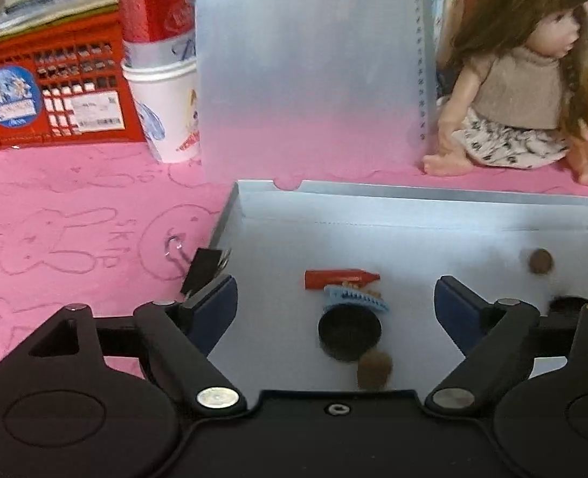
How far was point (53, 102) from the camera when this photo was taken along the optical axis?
378 mm

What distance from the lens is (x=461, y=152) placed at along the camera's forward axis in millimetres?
350

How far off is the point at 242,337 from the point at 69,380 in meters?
0.160

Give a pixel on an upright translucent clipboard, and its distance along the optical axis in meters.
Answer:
[308,23], 0.324 meters

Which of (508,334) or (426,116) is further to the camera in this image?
(426,116)

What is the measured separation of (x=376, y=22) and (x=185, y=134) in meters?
0.206

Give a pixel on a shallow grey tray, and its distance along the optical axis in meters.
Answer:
[394,212], 0.284 meters

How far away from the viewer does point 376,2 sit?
12.65 inches

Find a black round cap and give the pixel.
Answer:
(349, 332)

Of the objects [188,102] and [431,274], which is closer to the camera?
[431,274]

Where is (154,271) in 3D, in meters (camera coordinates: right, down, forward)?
(-0.096, 0.024, 0.266)

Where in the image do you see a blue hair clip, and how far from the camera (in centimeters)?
(356, 300), 22.6 centimeters

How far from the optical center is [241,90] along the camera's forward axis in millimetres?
334

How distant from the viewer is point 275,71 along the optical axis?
334mm

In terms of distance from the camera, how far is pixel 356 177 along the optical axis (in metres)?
0.354

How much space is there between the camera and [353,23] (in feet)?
1.074

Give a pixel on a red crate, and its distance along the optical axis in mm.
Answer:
(22, 97), 372 mm

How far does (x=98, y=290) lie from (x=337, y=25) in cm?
29.7

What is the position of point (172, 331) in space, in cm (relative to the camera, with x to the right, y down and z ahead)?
(-2.8, 2.1, 8.7)

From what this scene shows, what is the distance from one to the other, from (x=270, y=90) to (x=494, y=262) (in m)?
0.234

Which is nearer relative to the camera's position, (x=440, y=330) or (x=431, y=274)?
(x=440, y=330)

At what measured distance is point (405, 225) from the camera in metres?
0.287

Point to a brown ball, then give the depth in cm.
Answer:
(374, 371), 19.4 cm
